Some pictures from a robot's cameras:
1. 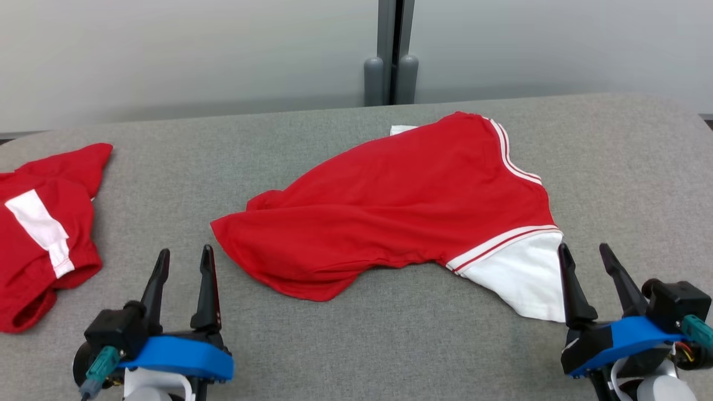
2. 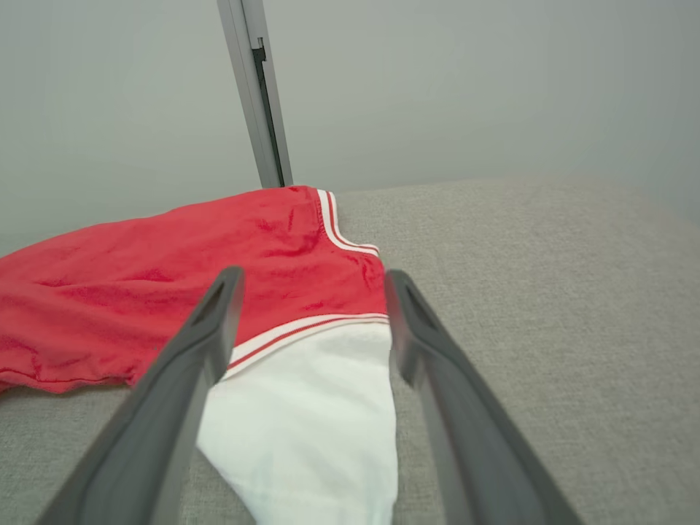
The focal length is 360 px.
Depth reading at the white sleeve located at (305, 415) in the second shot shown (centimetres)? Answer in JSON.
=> {"answer_cm": 18.0}
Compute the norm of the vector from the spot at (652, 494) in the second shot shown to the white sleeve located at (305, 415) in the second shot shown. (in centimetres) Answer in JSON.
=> {"answer_cm": 15.7}
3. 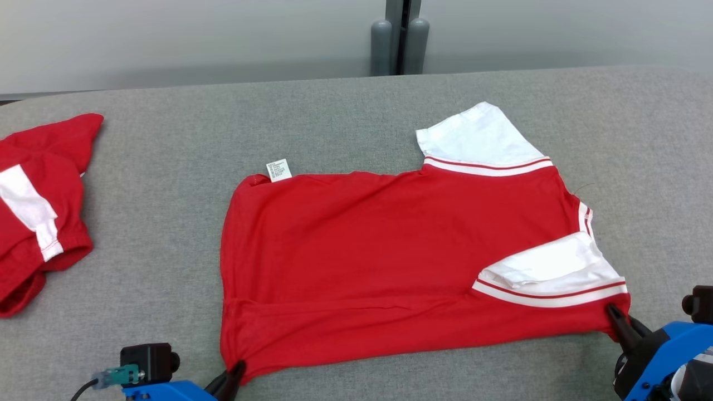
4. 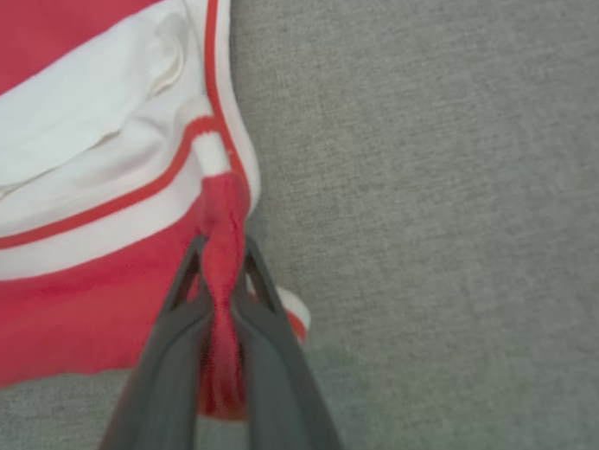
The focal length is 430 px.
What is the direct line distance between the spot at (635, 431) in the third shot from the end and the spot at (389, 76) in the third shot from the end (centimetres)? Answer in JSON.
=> {"answer_cm": 56.8}
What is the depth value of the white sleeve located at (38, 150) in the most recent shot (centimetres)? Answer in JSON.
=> {"answer_cm": 12.3}
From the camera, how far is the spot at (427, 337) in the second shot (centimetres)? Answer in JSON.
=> {"answer_cm": 8.6}
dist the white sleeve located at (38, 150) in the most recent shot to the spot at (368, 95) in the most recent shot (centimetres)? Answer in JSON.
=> {"answer_cm": 11.1}
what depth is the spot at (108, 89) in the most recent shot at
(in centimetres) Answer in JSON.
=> {"answer_cm": 12.6}
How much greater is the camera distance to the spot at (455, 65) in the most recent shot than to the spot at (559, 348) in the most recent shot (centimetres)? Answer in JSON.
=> {"answer_cm": 2.4}
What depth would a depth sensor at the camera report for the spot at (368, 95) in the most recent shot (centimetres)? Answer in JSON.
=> {"answer_cm": 14.9}
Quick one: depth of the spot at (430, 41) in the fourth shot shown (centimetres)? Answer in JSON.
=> {"answer_cm": 15.4}
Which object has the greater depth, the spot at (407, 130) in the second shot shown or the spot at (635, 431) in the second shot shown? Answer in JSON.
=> {"answer": "spot at (407, 130) in the second shot shown"}
